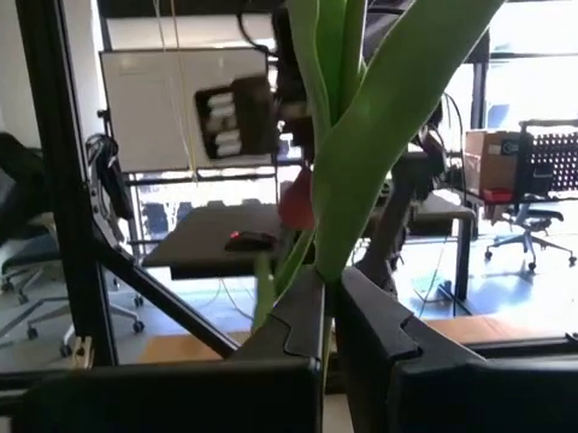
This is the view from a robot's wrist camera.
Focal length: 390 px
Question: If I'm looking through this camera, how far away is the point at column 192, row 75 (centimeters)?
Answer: 294.8 cm.

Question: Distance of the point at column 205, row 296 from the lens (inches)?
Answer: 110.9 in.

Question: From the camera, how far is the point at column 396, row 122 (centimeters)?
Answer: 8.2 cm.

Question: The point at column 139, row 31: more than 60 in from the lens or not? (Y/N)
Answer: Y.

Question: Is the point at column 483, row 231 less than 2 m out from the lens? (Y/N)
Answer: N.

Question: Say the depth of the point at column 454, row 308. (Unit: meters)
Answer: 2.457 m.

